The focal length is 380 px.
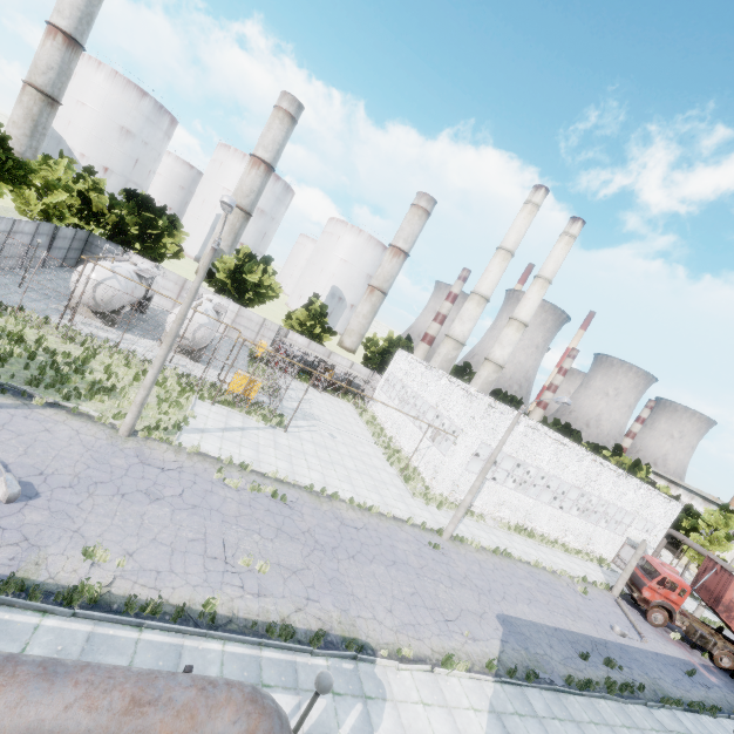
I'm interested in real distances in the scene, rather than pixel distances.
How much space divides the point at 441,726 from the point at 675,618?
24826 mm

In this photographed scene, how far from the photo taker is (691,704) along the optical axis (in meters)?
18.3

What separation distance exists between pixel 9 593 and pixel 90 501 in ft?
11.8

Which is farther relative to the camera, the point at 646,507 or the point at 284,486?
the point at 646,507

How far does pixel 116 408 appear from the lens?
673 inches

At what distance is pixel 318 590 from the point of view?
42.7 feet

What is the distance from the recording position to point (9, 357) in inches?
653

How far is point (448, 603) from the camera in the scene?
1620cm

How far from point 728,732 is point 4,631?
29.4 m

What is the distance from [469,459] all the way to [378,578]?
14556 mm

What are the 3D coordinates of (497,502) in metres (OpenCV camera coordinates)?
(10.36, 10.71, 29.75)

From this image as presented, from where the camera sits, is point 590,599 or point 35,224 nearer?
point 590,599

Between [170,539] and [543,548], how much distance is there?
2809cm

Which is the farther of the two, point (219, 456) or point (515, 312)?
point (515, 312)

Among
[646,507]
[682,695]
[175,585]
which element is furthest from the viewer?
[646,507]

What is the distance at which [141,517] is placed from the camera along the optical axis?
1201 cm

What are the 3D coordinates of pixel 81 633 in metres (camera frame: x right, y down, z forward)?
(-6.21, 5.81, 8.21)

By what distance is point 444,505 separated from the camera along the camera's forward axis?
88.7 ft

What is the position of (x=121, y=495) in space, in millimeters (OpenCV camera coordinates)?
(-8126, 4249, 12453)

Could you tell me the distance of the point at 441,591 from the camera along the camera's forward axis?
16.7 m

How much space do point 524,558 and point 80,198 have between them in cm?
4948

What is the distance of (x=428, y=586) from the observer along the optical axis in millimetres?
16576

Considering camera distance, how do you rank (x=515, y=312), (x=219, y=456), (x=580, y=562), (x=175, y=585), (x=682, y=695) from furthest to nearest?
1. (x=515, y=312)
2. (x=580, y=562)
3. (x=682, y=695)
4. (x=219, y=456)
5. (x=175, y=585)
